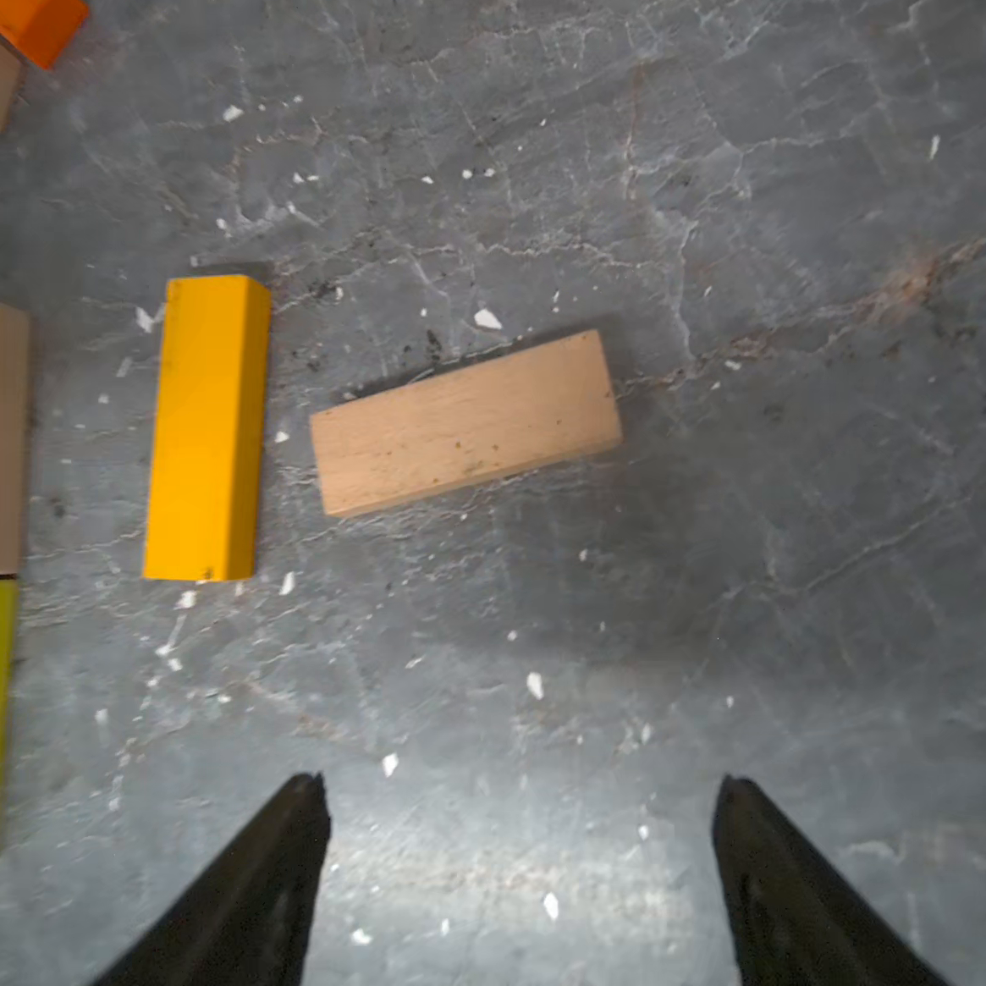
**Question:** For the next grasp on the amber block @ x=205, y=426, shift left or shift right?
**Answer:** left

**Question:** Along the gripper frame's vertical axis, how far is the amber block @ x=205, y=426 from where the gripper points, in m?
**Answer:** up: 0.021

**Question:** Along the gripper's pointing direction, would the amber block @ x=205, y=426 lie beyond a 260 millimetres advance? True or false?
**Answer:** false

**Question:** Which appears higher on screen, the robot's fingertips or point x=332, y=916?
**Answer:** the robot's fingertips

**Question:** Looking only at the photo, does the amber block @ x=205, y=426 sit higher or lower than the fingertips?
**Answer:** higher

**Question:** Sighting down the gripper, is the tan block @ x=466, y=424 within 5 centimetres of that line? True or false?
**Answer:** true

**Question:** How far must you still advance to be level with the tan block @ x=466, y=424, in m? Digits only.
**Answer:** 0.093

